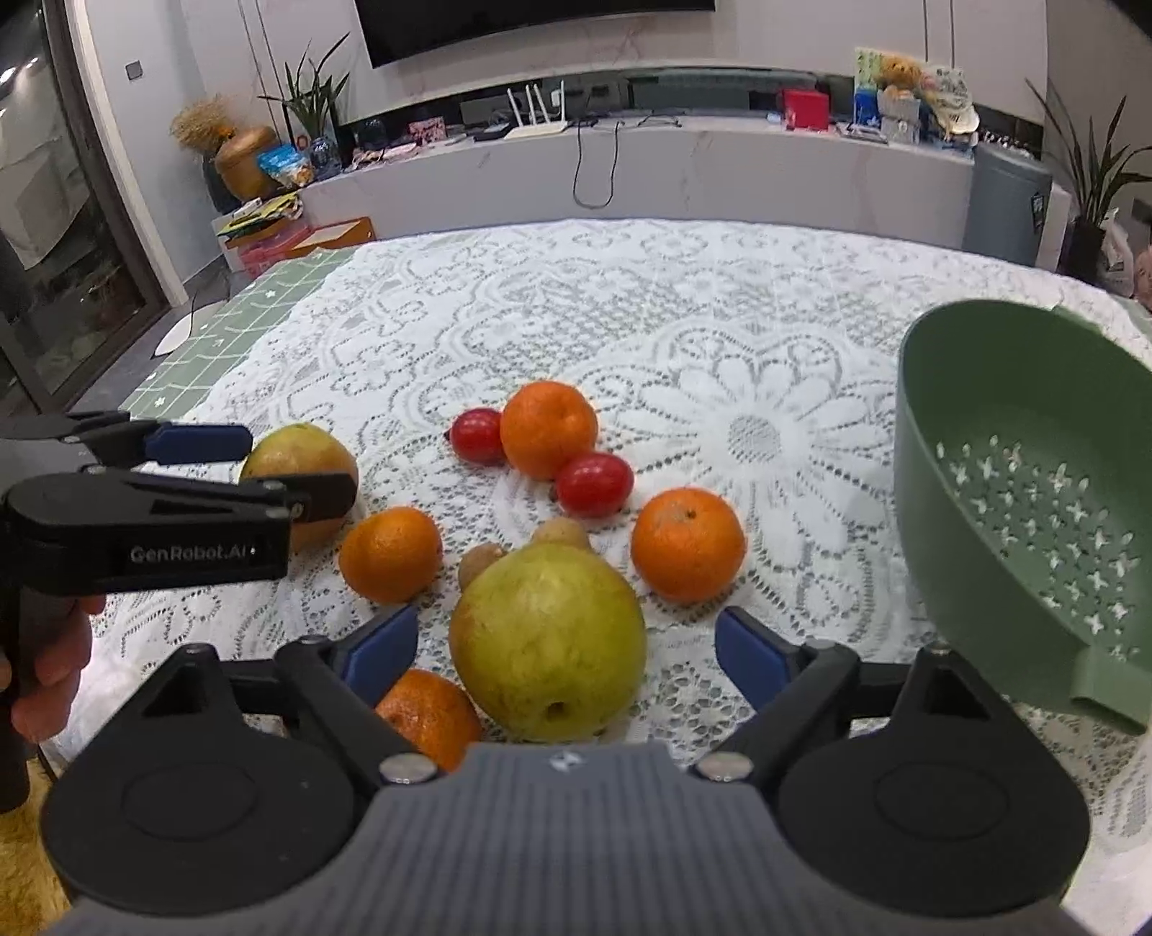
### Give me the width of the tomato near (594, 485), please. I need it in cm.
3.4 cm

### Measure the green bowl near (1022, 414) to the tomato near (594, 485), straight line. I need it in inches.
9.3 in

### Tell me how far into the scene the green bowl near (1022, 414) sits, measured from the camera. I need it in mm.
211 mm

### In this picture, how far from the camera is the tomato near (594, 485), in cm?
23.4 cm

